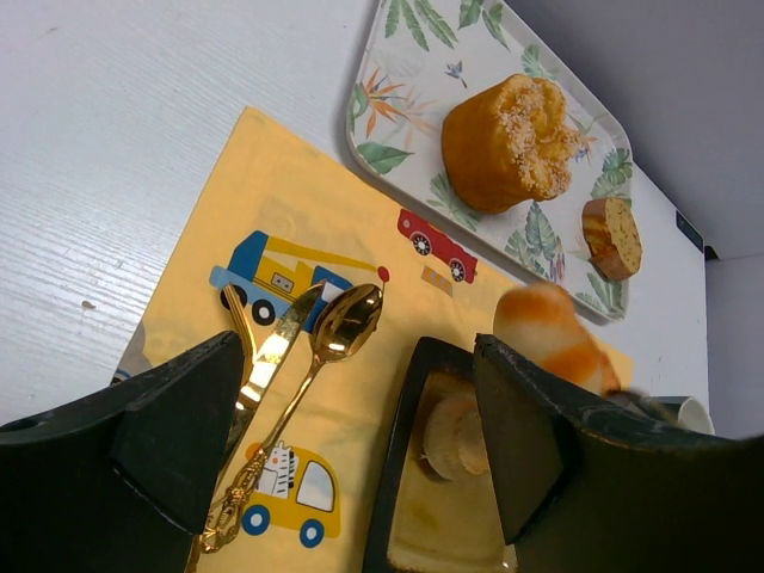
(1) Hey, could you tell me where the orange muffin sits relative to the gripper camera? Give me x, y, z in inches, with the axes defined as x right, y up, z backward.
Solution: (4.6, 4.9, -15.4)
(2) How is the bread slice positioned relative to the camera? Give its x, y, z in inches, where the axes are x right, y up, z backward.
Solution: (11.6, 2.6, -22.6)
